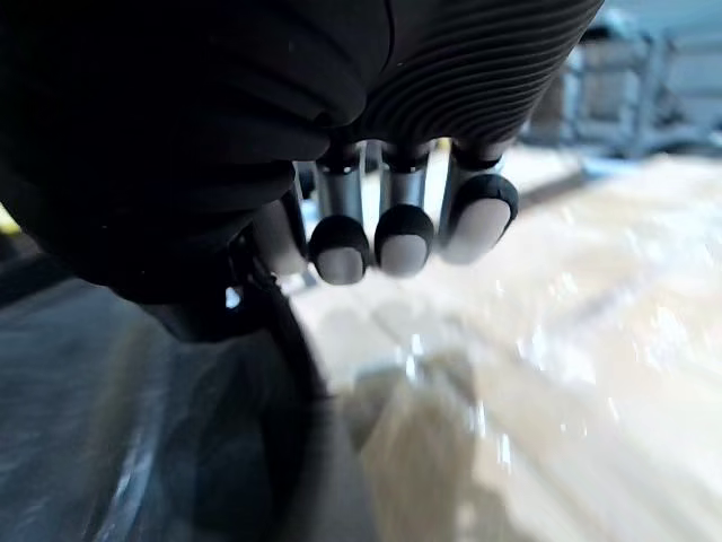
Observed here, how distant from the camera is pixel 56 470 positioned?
166 millimetres

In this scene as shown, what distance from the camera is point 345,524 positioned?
4.06 inches

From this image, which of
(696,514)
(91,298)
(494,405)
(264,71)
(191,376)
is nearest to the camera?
(264,71)

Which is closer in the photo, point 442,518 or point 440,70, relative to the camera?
point 440,70

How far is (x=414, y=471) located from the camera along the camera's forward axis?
0.113 meters

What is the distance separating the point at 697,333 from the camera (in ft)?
0.442

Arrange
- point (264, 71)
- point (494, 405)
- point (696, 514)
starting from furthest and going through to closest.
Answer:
1. point (494, 405)
2. point (696, 514)
3. point (264, 71)

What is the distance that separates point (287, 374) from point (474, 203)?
88 millimetres

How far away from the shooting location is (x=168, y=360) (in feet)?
0.669

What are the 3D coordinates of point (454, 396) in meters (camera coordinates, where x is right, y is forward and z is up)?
(0.039, 0.132, -0.044)

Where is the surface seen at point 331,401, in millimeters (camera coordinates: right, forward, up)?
(-9, 132, -45)

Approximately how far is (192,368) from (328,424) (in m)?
0.106

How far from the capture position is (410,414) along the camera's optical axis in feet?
0.424

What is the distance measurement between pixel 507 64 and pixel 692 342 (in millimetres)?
140

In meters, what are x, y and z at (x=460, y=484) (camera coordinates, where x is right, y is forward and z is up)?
(0.034, 0.107, -0.063)

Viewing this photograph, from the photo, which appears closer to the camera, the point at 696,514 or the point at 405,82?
the point at 405,82

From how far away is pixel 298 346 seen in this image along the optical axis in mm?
120

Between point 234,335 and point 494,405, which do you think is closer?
point 234,335

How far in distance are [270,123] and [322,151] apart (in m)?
0.018

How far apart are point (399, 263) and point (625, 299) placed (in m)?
0.119

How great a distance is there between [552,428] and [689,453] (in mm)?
38

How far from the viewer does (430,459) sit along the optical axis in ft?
0.378

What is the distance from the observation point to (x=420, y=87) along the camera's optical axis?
65mm
